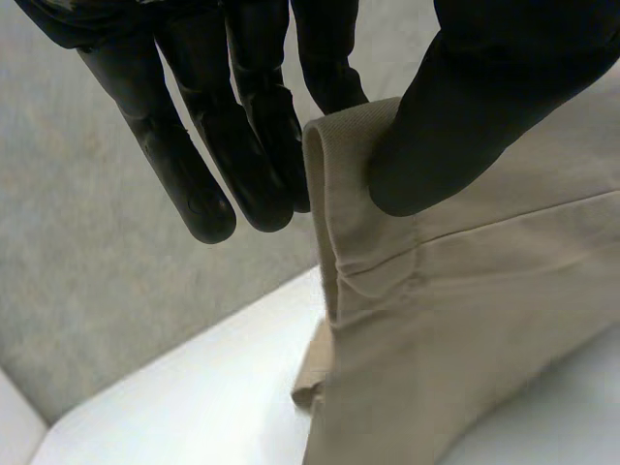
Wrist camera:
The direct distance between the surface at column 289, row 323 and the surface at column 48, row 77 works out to 578 millimeters.
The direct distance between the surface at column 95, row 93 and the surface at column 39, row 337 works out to 447 millimeters.
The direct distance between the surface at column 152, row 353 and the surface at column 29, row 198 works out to 356 millimeters.
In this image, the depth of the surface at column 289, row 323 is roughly 635 millimeters.
